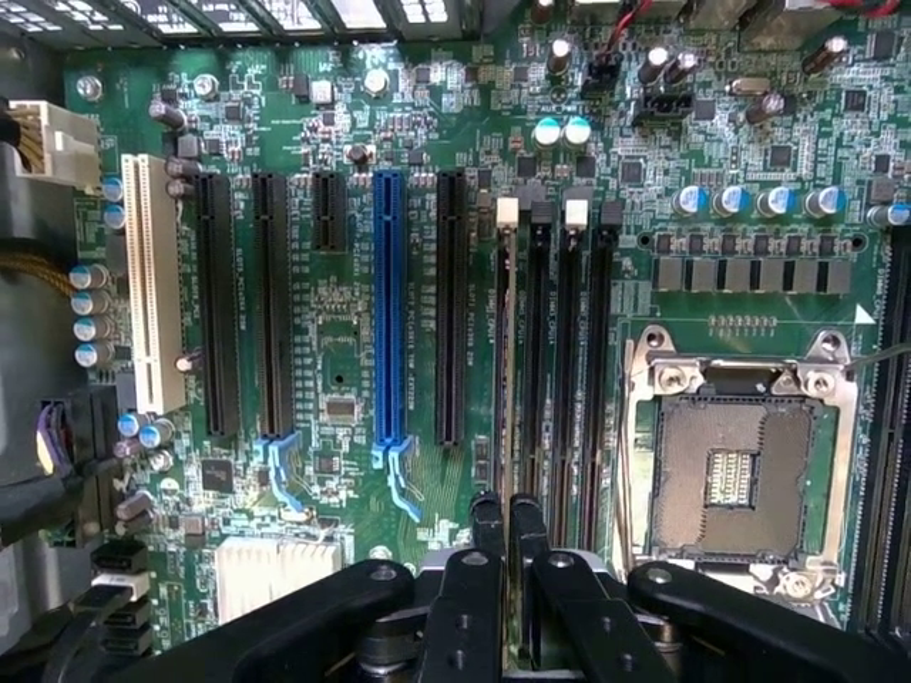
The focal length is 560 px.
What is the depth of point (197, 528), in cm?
20.9
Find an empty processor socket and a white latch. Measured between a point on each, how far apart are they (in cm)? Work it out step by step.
Empty processor socket: at (739, 477), depth ~ 18.8 cm
White latch: at (508, 214), depth ~ 16.7 cm
Gap in the image plane ~ 11.6 cm
Depth gap = 18.8 - 16.7 = 2.1 cm
Total distance = sqrt(gap in the image plane**2 + depth gap**2) = sqrt(11.6**2 + 2.1**2) = 11.8 cm
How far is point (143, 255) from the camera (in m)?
0.183
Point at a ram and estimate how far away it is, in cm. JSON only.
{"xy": [508, 356], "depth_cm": 18.8}
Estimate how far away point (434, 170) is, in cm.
18.6
